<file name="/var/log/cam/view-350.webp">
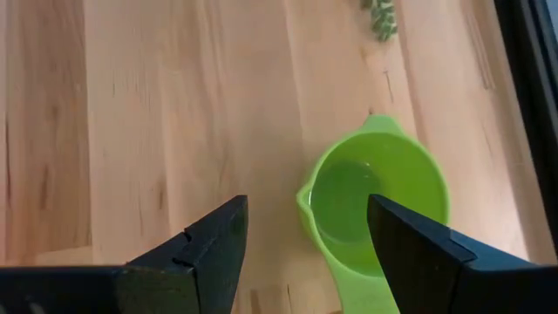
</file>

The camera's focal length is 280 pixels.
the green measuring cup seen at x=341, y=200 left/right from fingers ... 2.8 centimetres to the right.
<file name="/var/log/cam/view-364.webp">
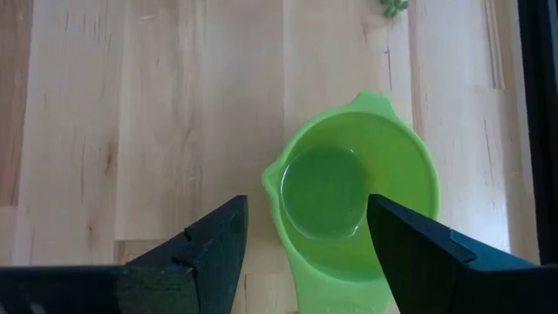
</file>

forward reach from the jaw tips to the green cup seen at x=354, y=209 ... 5.3 centimetres.
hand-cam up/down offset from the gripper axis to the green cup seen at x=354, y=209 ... 3.4 centimetres down.
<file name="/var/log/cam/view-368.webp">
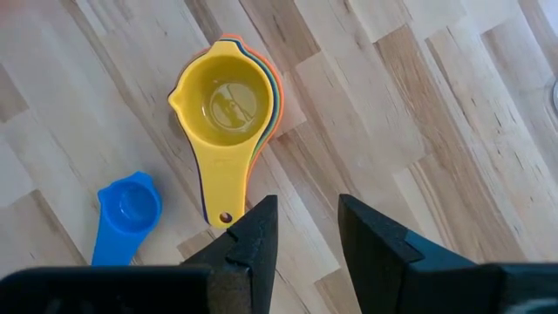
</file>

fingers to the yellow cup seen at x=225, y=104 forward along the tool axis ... 15.1 centimetres.
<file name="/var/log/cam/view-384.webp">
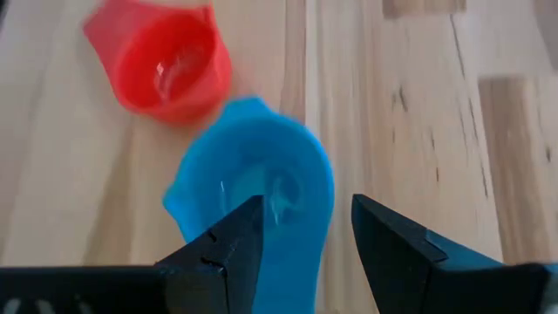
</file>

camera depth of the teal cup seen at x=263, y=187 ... 14.0 centimetres.
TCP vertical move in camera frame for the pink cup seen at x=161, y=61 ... Up.
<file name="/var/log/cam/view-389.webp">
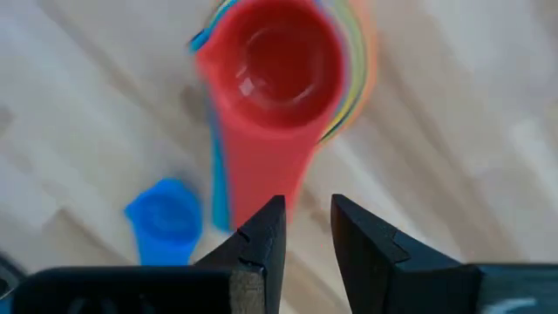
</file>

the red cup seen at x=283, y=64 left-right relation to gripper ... Left.
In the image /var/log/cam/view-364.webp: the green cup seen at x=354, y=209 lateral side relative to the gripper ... Right.
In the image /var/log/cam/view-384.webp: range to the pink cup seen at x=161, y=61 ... 16.3 centimetres.
